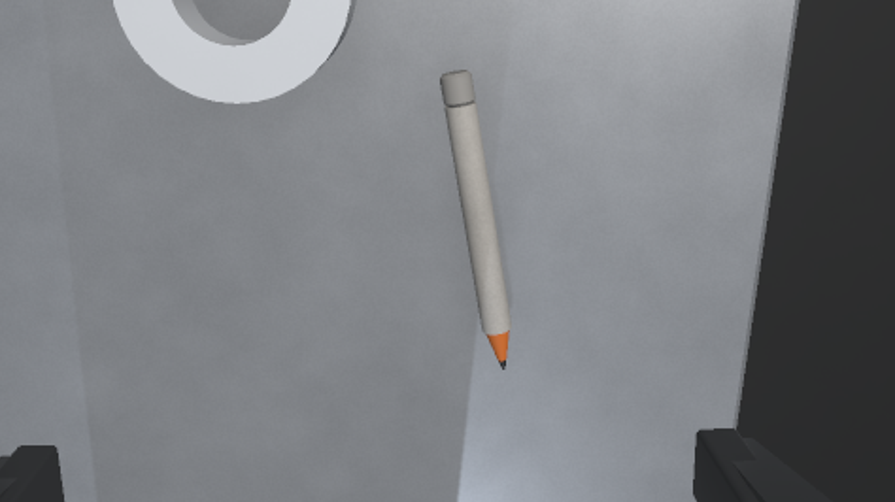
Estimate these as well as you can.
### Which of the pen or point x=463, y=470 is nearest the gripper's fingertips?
the pen

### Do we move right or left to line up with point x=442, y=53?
right

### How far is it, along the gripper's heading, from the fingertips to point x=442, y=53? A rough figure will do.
11 cm

